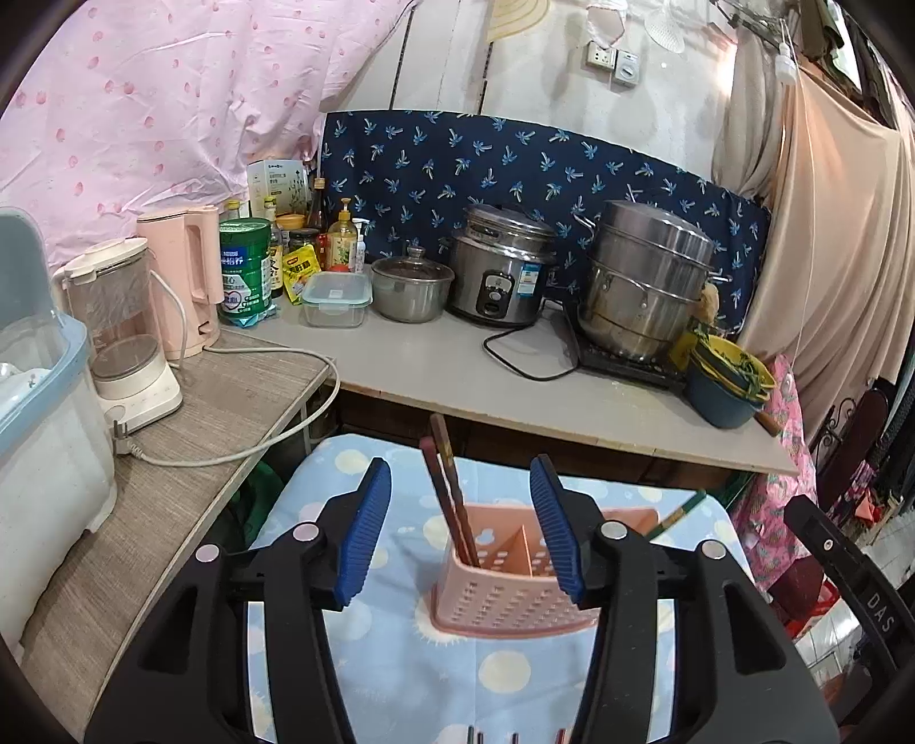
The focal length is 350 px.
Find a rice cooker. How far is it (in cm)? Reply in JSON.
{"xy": [500, 259], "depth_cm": 72.5}
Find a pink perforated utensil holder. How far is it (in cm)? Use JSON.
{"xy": [509, 597], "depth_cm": 22.7}
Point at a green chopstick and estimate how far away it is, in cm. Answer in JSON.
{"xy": [697, 497], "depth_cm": 19.9}
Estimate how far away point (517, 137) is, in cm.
80.7
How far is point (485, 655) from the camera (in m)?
0.257
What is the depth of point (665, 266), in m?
0.582
